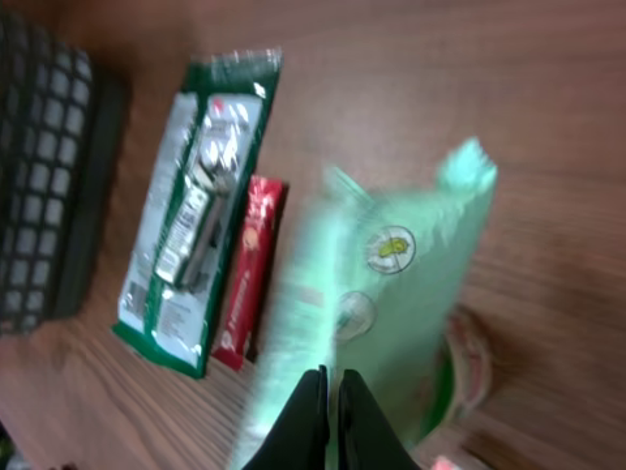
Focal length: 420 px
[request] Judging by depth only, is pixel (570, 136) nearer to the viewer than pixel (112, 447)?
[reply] yes
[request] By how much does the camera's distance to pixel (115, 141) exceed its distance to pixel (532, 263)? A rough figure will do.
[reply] The additional distance from the camera to pixel (115, 141), beyond pixel (532, 263), is 0.32 m.
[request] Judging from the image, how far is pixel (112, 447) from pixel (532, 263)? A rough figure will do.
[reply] Pixel (532, 263) lies at a distance from pixel (112, 447) of about 0.46 m.
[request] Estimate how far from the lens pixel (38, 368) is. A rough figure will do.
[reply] Pixel (38, 368) sits 0.60 m from the camera.
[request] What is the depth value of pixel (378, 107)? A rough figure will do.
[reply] Along the camera's viewing axis, pixel (378, 107) is 0.29 m out.
